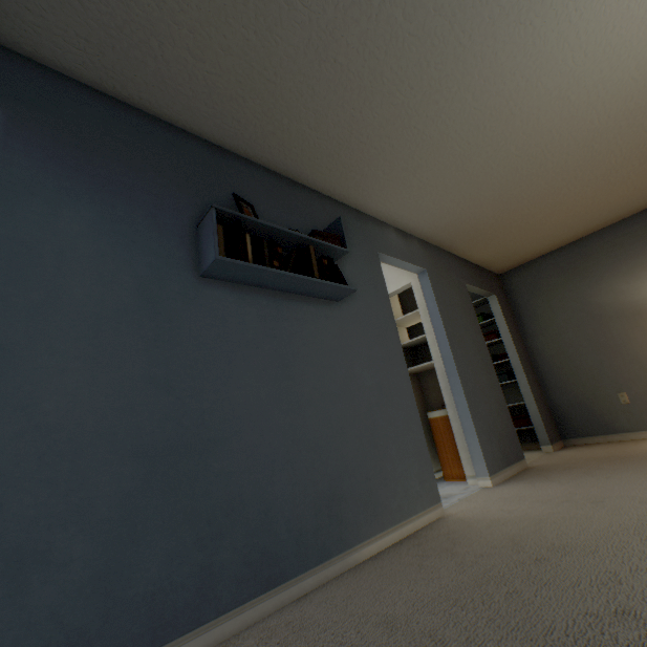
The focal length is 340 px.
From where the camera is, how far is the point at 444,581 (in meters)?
1.38

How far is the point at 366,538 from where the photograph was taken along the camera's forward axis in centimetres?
184

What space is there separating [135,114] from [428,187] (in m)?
2.21

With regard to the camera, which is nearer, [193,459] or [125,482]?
[125,482]

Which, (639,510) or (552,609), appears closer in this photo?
(552,609)

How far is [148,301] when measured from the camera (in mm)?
1520

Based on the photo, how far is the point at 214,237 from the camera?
1.64 meters

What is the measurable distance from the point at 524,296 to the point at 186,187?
472 cm

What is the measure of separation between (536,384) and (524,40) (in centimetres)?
397

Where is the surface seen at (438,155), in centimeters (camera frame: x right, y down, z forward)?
(89, -129, 256)

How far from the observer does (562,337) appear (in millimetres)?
4430

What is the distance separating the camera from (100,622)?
1.07 metres

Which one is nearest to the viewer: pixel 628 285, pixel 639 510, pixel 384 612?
pixel 384 612

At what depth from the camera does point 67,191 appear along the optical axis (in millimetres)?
1460

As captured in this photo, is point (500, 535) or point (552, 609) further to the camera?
point (500, 535)

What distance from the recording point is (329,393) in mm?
2031

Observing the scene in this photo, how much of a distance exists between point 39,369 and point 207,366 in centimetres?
60

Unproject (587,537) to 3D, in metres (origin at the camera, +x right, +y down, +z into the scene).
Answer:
(1.22, 0.98, 1.54)

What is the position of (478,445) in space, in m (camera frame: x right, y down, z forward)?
(1.38, 1.08, 2.97)

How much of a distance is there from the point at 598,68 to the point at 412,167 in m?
1.22

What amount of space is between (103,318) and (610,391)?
517 centimetres

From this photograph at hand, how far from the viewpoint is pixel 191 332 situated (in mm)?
1599

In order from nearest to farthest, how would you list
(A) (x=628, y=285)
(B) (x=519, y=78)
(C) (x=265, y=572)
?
(C) (x=265, y=572) < (B) (x=519, y=78) < (A) (x=628, y=285)
